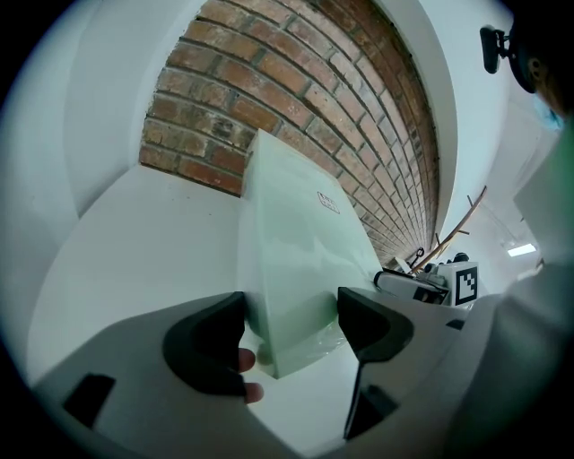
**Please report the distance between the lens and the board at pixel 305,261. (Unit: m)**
0.099 meters

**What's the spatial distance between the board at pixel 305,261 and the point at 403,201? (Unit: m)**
0.866 meters

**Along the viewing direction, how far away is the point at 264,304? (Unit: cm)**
6.9 centimeters

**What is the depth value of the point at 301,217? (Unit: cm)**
11.6 centimeters

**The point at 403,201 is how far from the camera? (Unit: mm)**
642 millimeters

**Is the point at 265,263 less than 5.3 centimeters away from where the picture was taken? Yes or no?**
no

